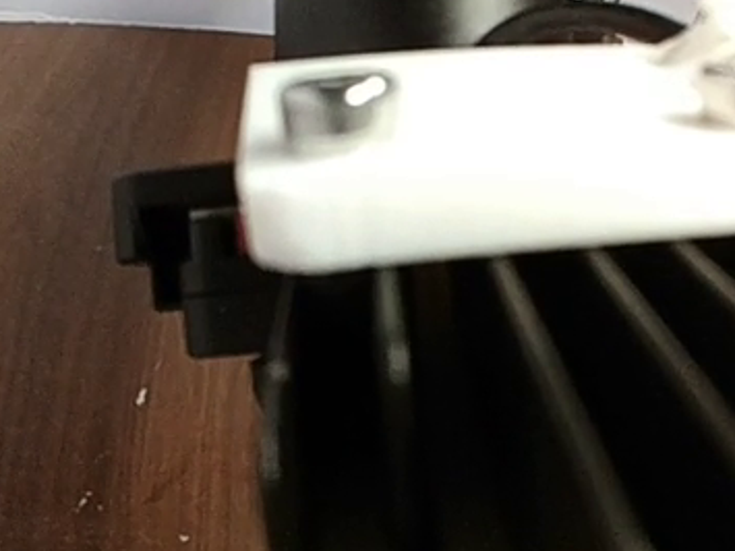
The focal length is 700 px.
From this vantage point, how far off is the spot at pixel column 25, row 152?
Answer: 44.3 centimetres
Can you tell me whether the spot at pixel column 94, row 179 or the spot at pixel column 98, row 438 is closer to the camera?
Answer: The spot at pixel column 98, row 438
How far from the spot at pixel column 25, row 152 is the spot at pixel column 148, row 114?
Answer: 9.4 centimetres
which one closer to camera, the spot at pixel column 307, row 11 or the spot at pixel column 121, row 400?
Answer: The spot at pixel column 307, row 11
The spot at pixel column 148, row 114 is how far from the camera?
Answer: 48.6 centimetres
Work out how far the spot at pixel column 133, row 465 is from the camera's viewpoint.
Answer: 30.8 centimetres
